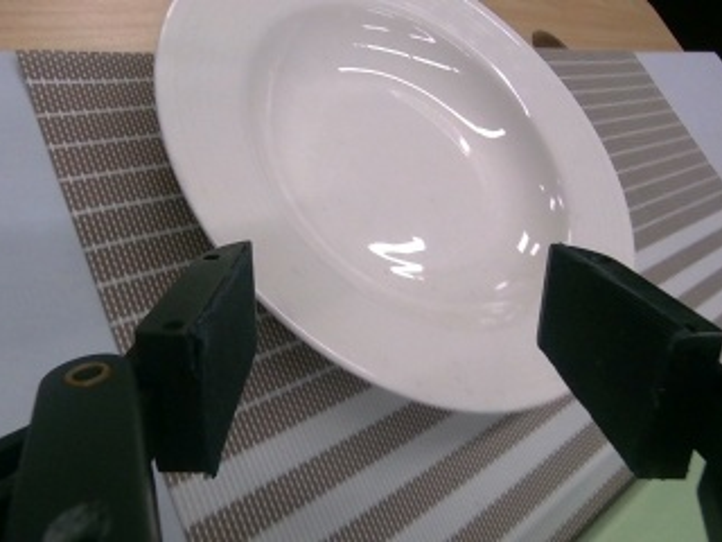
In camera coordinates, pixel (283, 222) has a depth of 156 millimetres.
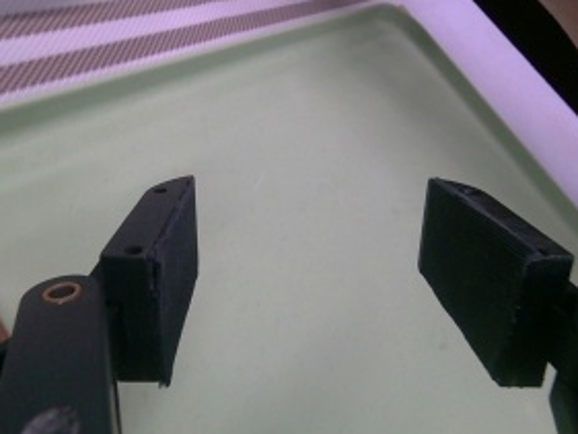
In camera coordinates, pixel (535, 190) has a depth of 357 millimetres.
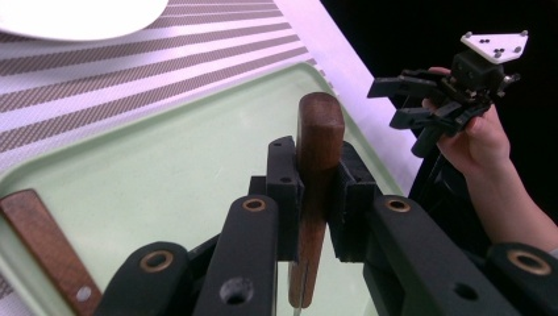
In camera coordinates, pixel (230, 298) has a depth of 50 millimetres.
